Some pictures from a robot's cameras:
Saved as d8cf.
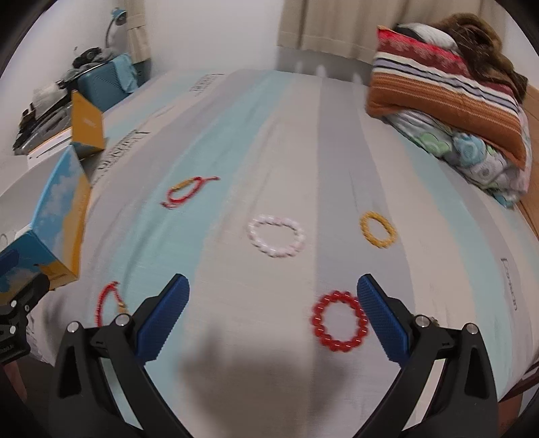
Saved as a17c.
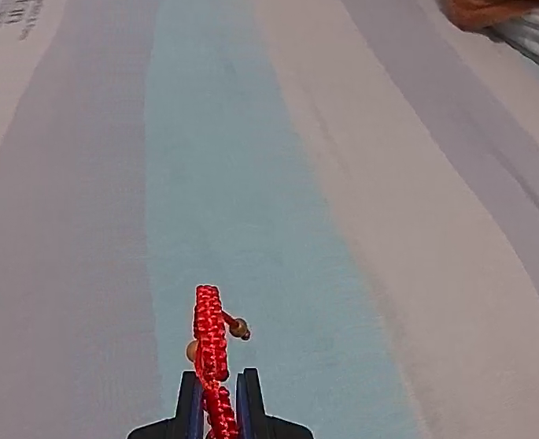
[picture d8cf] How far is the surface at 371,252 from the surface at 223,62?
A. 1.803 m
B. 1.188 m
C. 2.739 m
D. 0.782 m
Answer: B. 1.188 m
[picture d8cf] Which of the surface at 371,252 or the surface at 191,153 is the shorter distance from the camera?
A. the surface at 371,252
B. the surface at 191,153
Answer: A. the surface at 371,252
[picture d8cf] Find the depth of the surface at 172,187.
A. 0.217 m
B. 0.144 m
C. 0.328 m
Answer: C. 0.328 m
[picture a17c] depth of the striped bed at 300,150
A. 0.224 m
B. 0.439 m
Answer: B. 0.439 m
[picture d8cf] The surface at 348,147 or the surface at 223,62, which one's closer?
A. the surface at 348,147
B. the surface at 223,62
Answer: A. the surface at 348,147
